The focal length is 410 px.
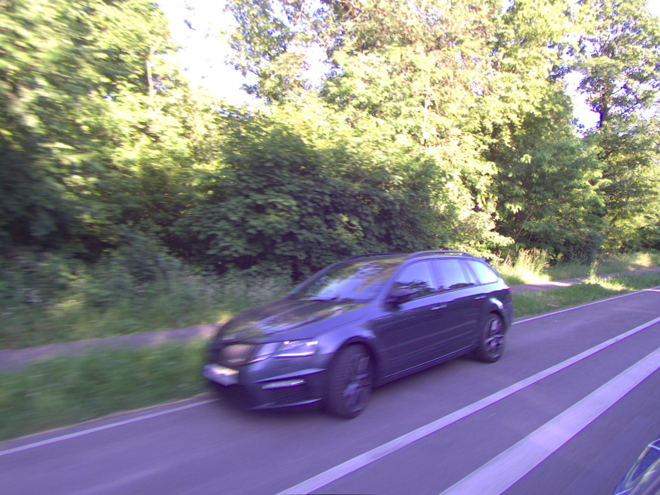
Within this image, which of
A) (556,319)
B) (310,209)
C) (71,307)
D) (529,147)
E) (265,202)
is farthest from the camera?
(529,147)

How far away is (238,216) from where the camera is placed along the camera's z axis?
10.9 meters

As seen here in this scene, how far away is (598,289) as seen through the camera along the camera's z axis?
13741 mm

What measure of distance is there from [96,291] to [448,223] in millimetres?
14125

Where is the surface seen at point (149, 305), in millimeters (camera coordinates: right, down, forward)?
(-3571, 1092, 8150)

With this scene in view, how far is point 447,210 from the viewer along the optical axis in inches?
626

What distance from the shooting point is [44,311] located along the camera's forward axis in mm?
7039

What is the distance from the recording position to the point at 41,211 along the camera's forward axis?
7376mm

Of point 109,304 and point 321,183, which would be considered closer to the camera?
point 109,304

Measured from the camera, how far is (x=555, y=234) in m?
25.9

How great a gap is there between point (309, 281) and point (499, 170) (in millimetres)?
19212

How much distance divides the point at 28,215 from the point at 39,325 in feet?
7.09

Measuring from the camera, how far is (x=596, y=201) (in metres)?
27.7

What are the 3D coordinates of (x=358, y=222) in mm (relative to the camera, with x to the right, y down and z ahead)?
(885, -741, 12574)

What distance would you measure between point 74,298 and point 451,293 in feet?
22.8

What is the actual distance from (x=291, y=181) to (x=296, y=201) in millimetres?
514

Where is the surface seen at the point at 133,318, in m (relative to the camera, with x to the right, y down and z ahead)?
(-3.74, 1.30, 7.86)

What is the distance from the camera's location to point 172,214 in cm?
1226

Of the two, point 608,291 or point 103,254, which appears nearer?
point 103,254

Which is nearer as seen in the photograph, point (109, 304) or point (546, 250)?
point (109, 304)

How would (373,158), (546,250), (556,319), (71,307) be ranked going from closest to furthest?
(71,307), (556,319), (373,158), (546,250)

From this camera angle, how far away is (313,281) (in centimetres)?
513

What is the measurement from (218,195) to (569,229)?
19.2 meters
